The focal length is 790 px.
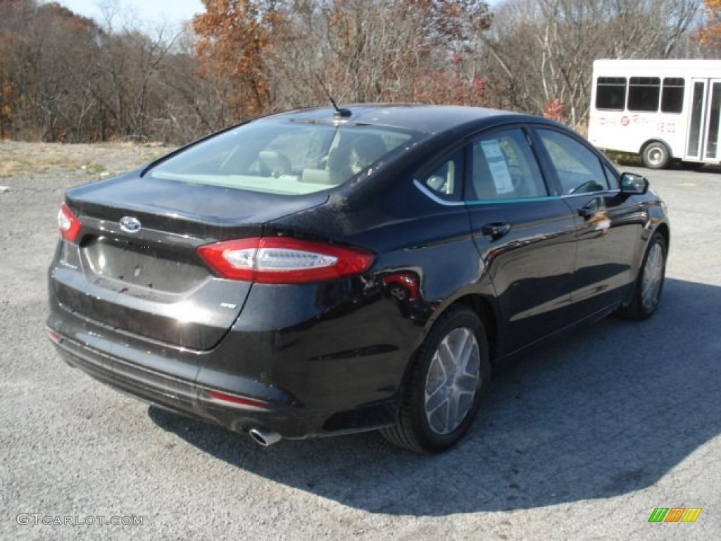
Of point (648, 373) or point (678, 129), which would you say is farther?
point (678, 129)

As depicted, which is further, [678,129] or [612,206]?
[678,129]

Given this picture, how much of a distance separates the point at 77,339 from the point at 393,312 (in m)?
1.48

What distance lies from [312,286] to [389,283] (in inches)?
15.7

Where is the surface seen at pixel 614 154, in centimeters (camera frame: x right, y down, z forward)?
(715, -326, 2212)

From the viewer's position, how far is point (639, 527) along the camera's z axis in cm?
331

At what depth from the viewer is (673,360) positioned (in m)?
5.45

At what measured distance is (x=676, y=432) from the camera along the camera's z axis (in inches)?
168

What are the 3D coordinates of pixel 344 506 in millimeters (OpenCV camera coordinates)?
(-68, 1021, 3396)

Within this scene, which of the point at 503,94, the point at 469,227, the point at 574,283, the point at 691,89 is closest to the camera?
the point at 469,227

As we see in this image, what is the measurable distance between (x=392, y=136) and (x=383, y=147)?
0.15 m

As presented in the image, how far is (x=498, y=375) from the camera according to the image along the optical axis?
15.0 ft

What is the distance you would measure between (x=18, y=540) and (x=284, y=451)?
1274 millimetres

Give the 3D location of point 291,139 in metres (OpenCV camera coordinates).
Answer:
(-0.38, -0.72, 4.33)

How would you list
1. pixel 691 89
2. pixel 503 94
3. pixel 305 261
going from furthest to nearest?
1. pixel 503 94
2. pixel 691 89
3. pixel 305 261

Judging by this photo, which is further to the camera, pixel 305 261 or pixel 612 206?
pixel 612 206

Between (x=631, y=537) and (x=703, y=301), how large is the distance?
14.1 ft

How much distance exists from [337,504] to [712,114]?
18.3 m

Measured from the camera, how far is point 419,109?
15.4ft

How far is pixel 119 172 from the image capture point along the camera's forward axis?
13672 millimetres

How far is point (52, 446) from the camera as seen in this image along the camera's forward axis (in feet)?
12.5

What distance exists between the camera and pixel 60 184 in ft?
40.8

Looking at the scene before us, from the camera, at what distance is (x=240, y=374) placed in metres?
3.18
